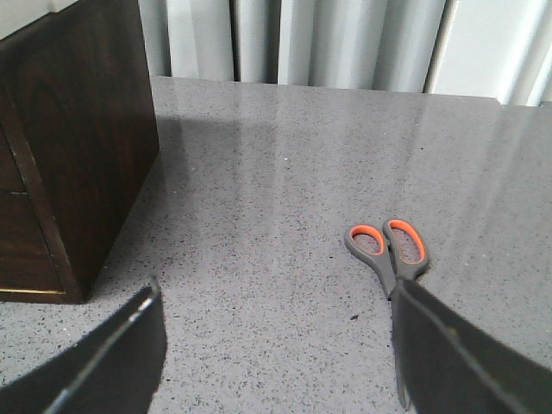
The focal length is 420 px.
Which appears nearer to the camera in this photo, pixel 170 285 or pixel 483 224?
pixel 170 285

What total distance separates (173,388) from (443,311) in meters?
0.256

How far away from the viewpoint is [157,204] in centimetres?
45.8

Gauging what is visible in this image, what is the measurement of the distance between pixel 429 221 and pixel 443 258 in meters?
0.056

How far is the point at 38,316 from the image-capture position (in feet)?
1.112

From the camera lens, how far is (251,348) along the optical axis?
1.066ft

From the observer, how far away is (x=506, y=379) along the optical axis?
0.069m

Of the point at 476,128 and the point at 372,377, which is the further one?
the point at 476,128

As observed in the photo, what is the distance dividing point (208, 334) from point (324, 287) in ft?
0.358

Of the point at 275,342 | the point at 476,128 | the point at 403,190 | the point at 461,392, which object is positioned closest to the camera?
the point at 461,392

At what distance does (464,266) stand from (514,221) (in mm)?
107

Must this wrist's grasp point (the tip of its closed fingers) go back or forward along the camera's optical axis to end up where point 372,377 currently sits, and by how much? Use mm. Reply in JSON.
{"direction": "forward", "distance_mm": 194}

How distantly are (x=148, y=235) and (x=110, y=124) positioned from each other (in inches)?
4.41

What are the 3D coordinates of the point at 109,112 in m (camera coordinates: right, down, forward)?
(-0.149, -0.075, 0.372)

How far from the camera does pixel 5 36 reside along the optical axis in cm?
24.5

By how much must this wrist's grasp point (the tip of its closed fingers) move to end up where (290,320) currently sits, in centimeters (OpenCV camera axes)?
(0.8, 6.9, 23.0)

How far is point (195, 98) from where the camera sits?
0.676 meters

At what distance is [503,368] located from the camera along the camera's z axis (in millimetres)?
72

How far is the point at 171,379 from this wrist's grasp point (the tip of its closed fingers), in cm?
22.4

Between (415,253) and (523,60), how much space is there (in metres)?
0.441

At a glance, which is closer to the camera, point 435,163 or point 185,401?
point 185,401

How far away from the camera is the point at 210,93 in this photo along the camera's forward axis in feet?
2.276

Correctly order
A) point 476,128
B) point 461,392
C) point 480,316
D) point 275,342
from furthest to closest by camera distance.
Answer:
point 476,128 → point 480,316 → point 275,342 → point 461,392

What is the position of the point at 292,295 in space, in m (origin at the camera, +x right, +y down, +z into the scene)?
(0.012, 0.085, 0.368)

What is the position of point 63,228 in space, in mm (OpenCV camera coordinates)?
(-157, 22, 309)

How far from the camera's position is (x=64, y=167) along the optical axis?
11.92 inches

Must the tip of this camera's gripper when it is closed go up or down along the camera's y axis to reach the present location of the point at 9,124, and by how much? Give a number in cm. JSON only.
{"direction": "up", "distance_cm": 7.5}
